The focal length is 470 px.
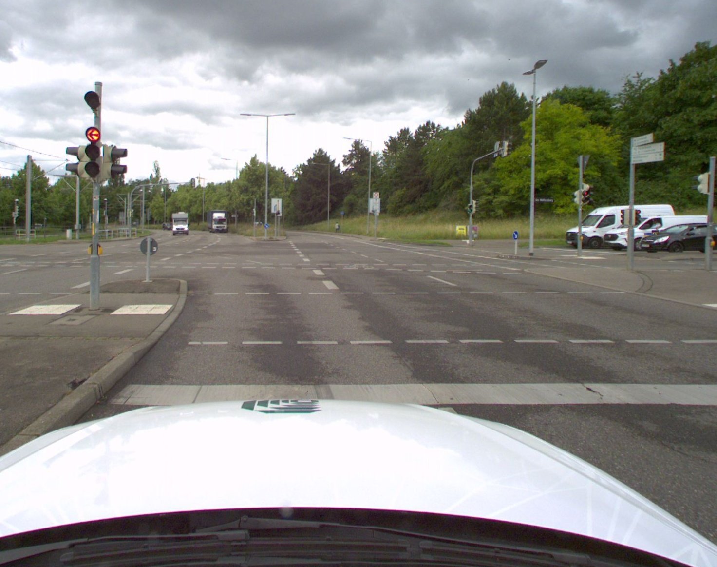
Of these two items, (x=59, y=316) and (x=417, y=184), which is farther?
(x=417, y=184)

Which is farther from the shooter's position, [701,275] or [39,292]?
[701,275]

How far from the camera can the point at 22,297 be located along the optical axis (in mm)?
8960

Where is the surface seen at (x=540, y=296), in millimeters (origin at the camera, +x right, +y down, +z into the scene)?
(3511, 182, 10435)

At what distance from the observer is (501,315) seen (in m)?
8.25

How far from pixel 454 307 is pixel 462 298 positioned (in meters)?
1.23

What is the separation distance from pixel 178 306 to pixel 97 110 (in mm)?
3637

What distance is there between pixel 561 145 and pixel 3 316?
49.1 m

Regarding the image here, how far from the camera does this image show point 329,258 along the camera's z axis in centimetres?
2067

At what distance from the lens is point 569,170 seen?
47190mm

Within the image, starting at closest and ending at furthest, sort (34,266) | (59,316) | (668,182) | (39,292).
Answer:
1. (59,316)
2. (39,292)
3. (34,266)
4. (668,182)

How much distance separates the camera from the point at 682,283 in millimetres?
12725

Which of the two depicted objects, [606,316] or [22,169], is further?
[22,169]

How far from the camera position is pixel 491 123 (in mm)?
53529

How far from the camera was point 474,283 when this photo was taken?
480 inches

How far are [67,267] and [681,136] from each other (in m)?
53.5

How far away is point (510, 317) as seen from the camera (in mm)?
8124

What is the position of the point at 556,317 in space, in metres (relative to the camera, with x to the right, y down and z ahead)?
(3.00, 0.46, 8.30)

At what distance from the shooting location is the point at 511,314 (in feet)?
27.6

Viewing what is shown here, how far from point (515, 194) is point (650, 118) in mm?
15235

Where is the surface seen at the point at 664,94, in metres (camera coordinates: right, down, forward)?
(29.90, -18.97, 51.54)

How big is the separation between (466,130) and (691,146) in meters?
21.4

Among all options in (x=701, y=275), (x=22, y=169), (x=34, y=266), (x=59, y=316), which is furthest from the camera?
(x=22, y=169)
